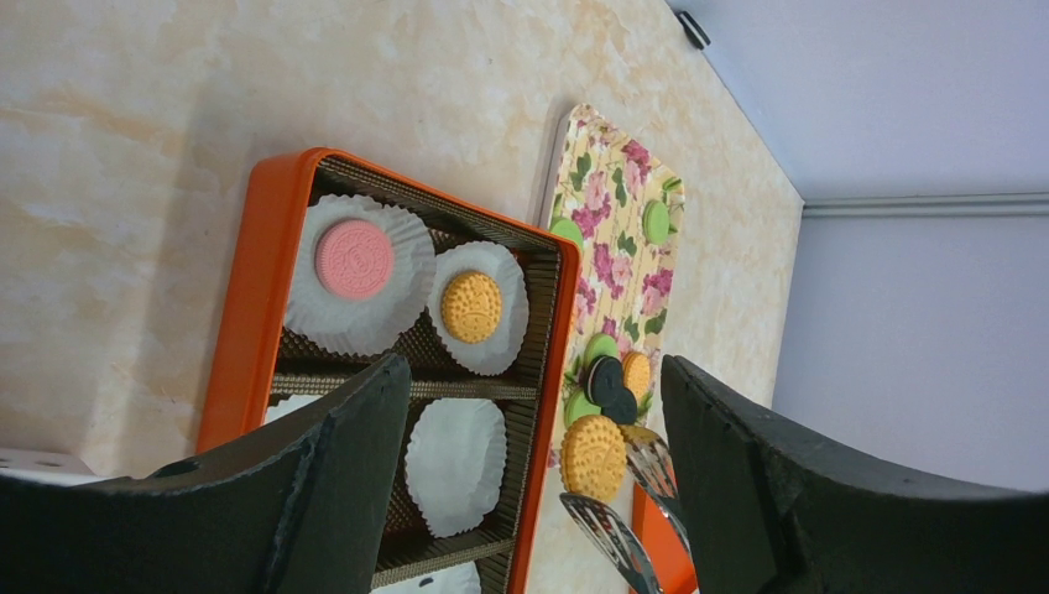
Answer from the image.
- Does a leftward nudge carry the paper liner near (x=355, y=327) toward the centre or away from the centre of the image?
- Away from the centre
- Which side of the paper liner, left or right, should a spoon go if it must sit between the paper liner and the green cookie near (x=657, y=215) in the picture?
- Right
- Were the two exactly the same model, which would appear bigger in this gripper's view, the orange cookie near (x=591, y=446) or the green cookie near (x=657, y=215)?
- The orange cookie
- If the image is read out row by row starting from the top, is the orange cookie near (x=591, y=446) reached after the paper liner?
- Yes
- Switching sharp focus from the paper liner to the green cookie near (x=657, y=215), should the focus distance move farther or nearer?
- Farther
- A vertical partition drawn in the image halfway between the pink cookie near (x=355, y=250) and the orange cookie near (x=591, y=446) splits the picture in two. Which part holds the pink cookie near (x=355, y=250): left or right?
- Left
